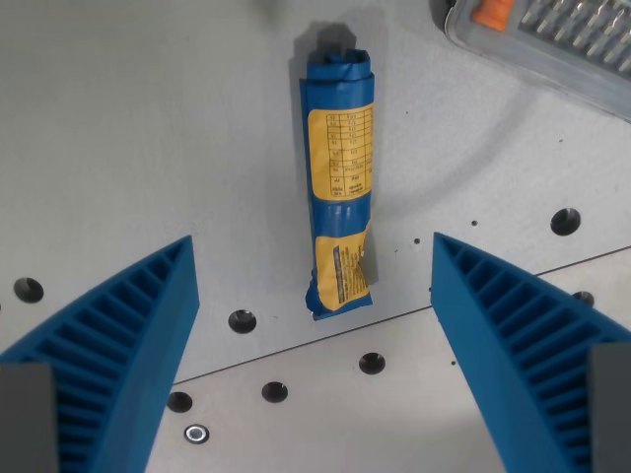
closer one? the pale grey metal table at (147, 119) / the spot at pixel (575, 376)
The spot at pixel (575, 376).

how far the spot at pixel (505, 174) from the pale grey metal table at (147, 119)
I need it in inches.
Around 8.1 in.

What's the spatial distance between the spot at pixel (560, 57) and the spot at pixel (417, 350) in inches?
Around 8.0 in.

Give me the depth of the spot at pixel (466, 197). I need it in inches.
Around 14.1 in.

